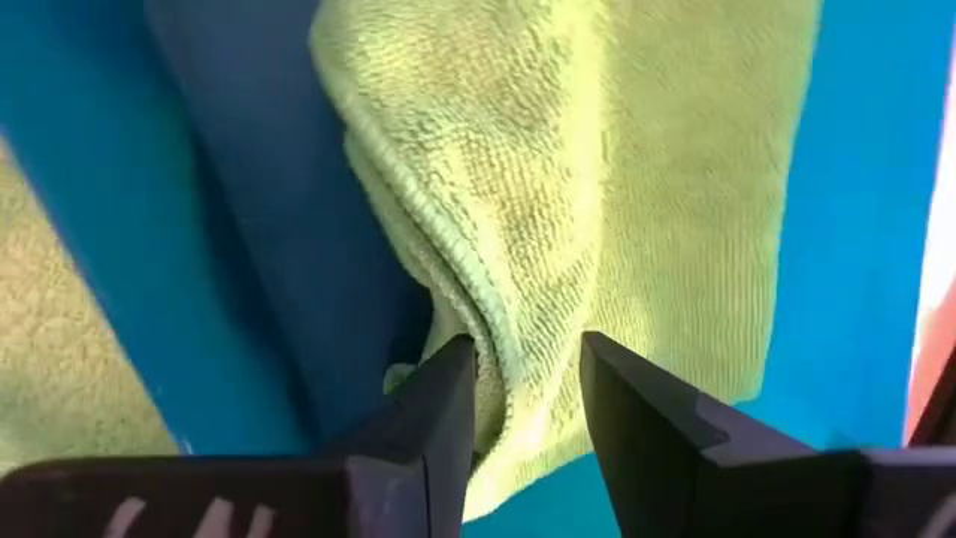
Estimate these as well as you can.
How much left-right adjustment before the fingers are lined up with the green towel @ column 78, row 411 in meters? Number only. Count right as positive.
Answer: -0.133
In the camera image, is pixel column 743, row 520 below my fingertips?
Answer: yes
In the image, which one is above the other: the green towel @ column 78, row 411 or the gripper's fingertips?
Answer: the gripper's fingertips
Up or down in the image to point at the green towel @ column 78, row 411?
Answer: down
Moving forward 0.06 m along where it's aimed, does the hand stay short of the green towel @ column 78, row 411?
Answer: no
